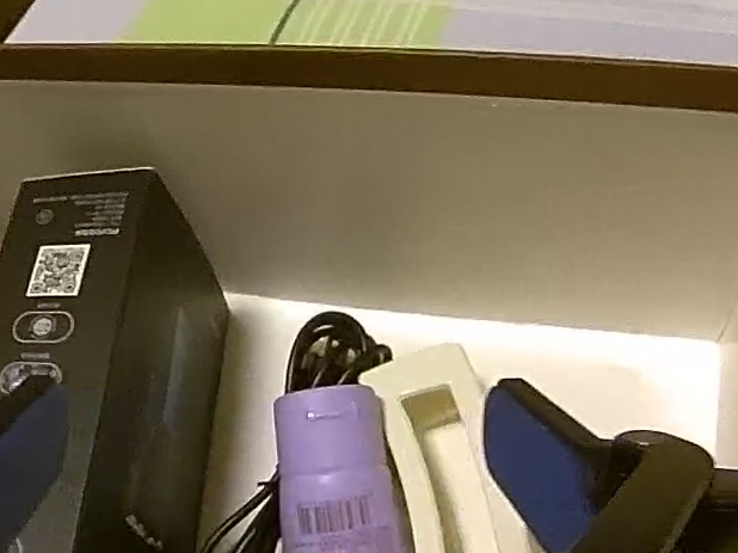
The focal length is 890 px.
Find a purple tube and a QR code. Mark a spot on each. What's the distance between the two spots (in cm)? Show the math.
Purple tube: at (346, 535), depth ≈ 21.6 cm
QR code: at (61, 260), depth ≈ 23.6 cm
Gap in the image plane ≈ 10.3 cm
Depth gap = 23.6 − 21.6 = 2.0 cm
Total distance = √(gap in the image plane² + depth gap²) = √(10.3² + 2.0²) = 10.5 cm
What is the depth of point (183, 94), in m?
0.233
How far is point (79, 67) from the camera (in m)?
0.238
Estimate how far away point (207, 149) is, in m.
0.249
